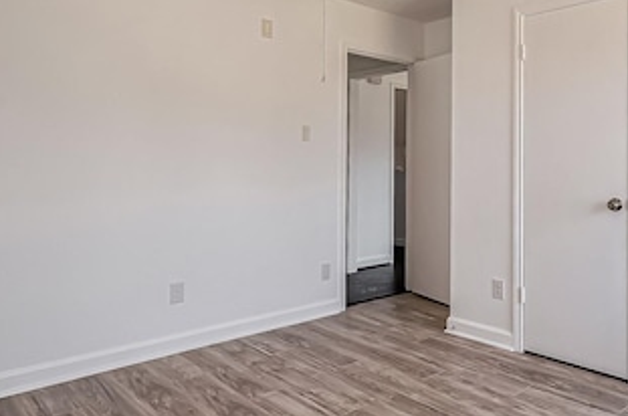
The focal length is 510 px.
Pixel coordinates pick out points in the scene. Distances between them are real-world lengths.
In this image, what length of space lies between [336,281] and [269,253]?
67 centimetres

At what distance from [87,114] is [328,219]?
74.4 inches

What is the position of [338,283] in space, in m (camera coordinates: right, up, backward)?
(0.24, -0.59, -4.23)

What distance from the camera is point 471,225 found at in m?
3.50

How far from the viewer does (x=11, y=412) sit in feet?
9.15

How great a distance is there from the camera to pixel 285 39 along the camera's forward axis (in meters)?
3.77

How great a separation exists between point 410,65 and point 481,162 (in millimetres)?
1565

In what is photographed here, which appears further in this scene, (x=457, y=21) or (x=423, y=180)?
(x=423, y=180)

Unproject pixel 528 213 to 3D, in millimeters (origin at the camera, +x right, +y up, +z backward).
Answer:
(1389, -25, -3112)

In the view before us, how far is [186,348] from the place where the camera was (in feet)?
11.5

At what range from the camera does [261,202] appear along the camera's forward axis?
3797mm

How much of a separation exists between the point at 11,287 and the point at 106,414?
2.79ft

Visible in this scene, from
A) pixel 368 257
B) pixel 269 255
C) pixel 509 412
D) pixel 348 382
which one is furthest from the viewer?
pixel 368 257

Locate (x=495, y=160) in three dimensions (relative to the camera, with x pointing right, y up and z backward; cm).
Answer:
(125, 33, -328)

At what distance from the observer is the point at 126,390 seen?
2968mm

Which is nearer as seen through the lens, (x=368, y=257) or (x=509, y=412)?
(x=509, y=412)

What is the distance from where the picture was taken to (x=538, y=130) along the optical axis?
300 cm

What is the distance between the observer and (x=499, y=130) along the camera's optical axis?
127 inches

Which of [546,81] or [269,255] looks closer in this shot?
[546,81]

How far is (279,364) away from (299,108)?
1.84 meters

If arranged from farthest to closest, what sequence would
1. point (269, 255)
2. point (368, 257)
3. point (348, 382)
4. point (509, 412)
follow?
point (368, 257)
point (269, 255)
point (348, 382)
point (509, 412)

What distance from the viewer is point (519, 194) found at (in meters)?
3.13

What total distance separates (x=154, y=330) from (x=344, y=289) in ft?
4.95
